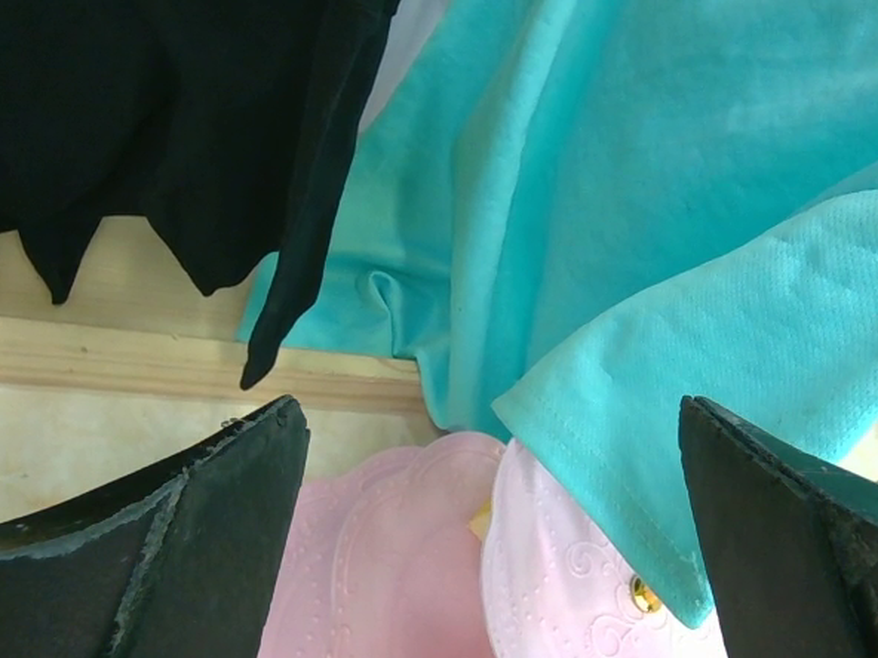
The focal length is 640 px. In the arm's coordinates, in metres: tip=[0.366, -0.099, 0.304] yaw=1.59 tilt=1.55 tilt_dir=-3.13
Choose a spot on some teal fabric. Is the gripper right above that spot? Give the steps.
Teal fabric: pixel (709, 180)
Where the gripper would land: (292, 628)
Offset right in the picture ~ 0.087 m
Offset up in the picture ~ 0.121 m
Picture right, in the arm's axes = (cos(yaw), sin(yaw)) = (cos(1.59), sin(1.59)) = (-0.019, 1.000)
Picture up, in the arm's axes = (-sin(yaw), cos(yaw)) = (-1.000, -0.019)
Move = offset right * picture right + offset up * picture up = 0.087 * (-0.019, 1.000) + 0.121 * (-1.000, -0.019) = (-0.123, 0.085) m
New position = tip + move = (0.366, -0.099) + (-0.123, 0.085) = (0.243, -0.014) m
Length of the move = sqrt((-0.123)**2 + 0.085**2) = 0.150 m
Lined up (within 0.02 m)? 0.150 >= 0.02, so no
